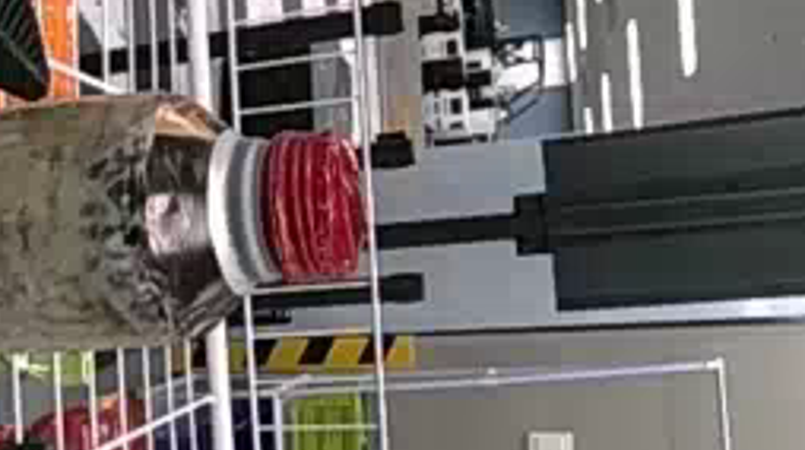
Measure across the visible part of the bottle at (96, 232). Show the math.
Physical size ≈ 6.2 cm
Edges: (89, 96), (102, 346)
Apparent size = √((102 − 89)² + (346 − 96)²) = 250 px
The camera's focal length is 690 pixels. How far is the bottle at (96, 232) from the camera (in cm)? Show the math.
Depth = focal length × physical size ÷ apparent size = 690 × 6.2 ÷ 250 = 17.1 cm
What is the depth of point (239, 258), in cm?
16.3
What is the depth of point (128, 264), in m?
0.152
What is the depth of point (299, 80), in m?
2.252
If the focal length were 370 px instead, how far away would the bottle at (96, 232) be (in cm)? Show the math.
Depth = focal length × physical size ÷ apparent size = 370 × 6.2 ÷ 250 = 9.2 cm
